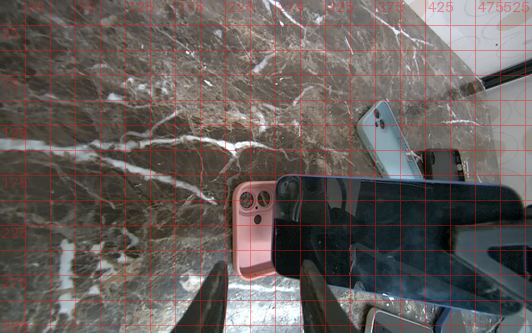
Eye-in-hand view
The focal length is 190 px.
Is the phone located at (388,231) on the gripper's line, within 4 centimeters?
No.

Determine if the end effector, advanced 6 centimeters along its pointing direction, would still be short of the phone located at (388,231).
No.

